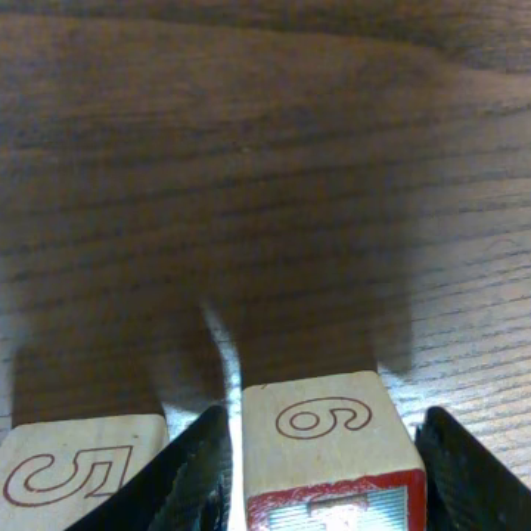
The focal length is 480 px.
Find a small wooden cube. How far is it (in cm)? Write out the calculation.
Pixel: (335, 469)
Edges: (244, 451), (416, 451)
Apparent size = 416 - 244 = 172 px
Actual size: about 2.9 cm
Depth = focal length * actual size / apparent size = 480 * 2.9 / 172 = 8.1 cm
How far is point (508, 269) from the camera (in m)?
0.103
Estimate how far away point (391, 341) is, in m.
0.103
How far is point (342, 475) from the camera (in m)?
0.076
